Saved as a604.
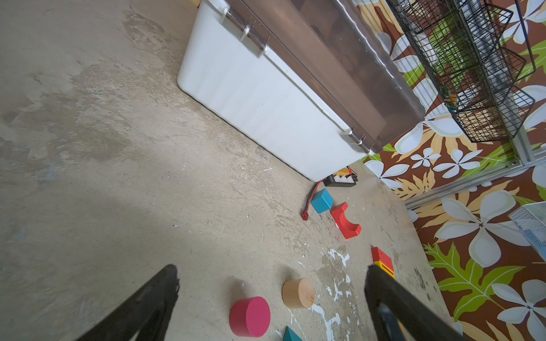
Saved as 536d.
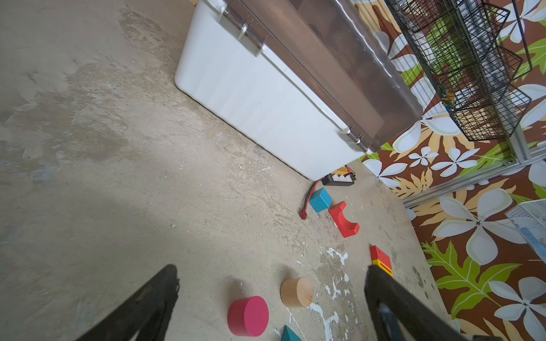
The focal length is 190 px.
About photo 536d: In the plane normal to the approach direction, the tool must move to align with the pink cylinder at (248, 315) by one inch to the left and four inches down.
